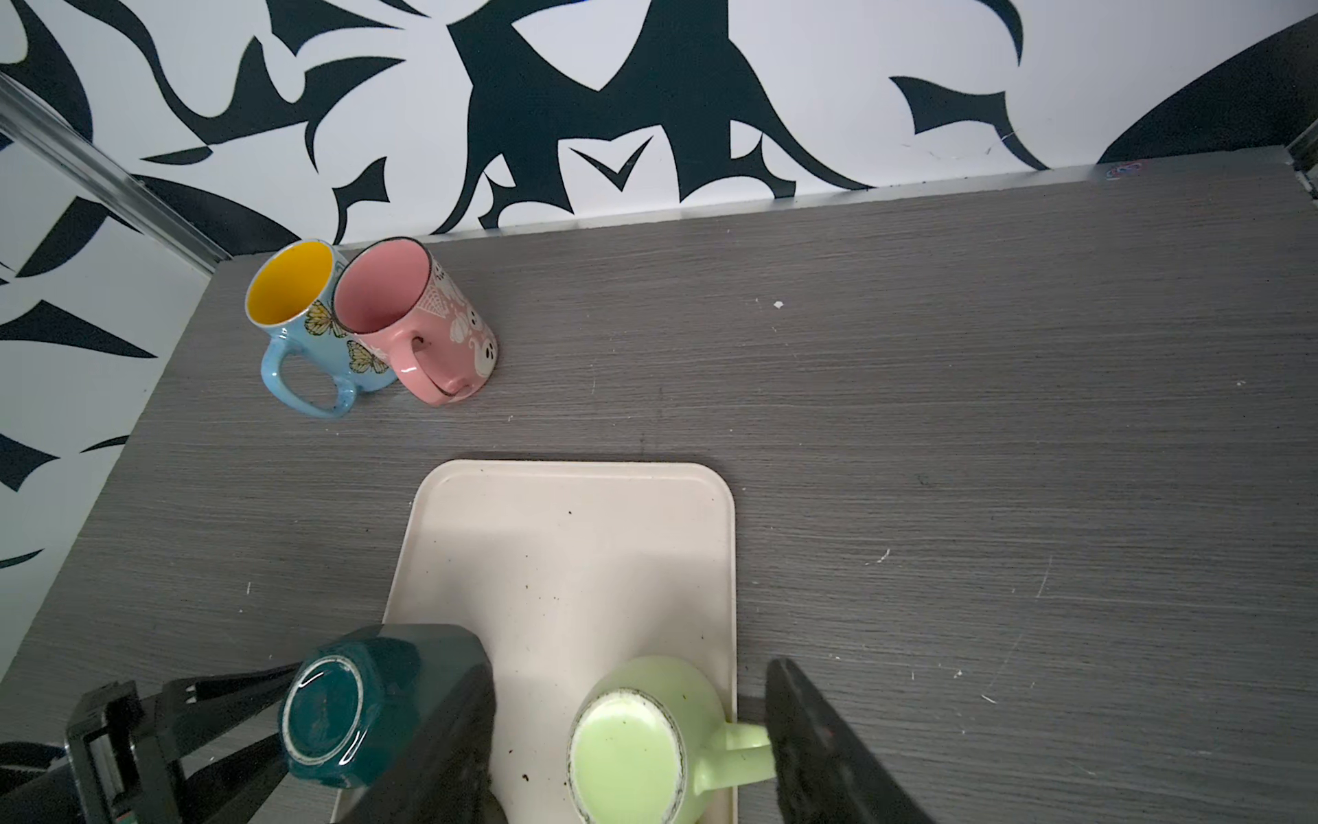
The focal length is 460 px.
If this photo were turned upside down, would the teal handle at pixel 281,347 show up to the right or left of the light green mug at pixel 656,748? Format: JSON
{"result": "right"}
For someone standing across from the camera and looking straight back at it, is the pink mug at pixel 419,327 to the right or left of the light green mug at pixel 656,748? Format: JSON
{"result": "right"}
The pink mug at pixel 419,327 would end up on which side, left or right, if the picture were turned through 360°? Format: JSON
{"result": "left"}
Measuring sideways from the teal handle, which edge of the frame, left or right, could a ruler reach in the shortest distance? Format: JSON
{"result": "left"}
